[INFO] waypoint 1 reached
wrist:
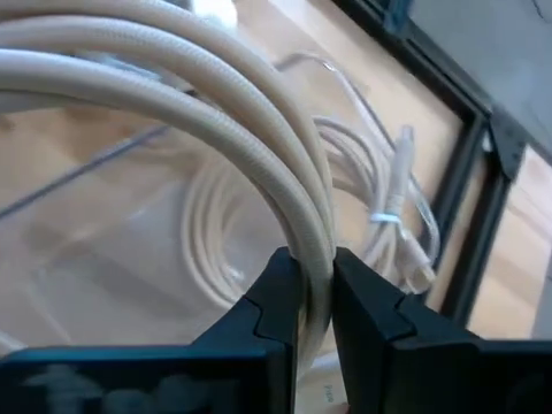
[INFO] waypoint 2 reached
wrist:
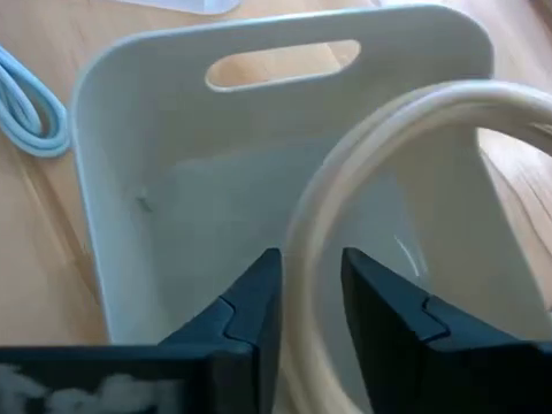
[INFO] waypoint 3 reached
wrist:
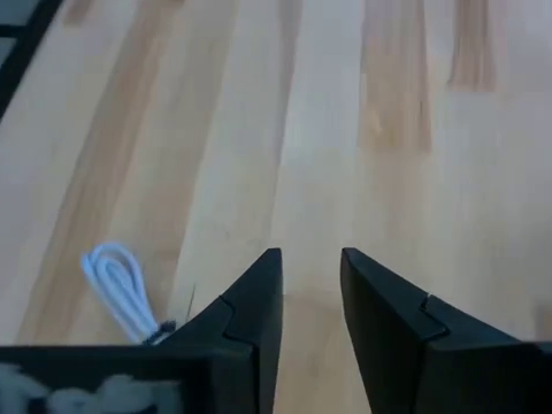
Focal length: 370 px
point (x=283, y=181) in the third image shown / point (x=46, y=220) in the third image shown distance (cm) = 13
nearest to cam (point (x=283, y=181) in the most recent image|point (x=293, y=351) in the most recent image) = point (x=293, y=351) in the most recent image
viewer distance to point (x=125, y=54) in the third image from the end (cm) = 8
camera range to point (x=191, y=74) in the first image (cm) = 8
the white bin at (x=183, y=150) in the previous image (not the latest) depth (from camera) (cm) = 15
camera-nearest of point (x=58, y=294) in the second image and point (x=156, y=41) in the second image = point (x=156, y=41) in the second image
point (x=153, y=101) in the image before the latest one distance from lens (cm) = 12
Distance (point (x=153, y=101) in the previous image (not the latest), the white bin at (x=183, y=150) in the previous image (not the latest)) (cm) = 3
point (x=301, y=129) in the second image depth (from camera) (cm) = 17
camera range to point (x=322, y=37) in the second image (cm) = 12
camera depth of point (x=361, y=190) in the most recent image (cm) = 21
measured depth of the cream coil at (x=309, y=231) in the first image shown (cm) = 9
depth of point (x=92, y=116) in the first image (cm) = 27
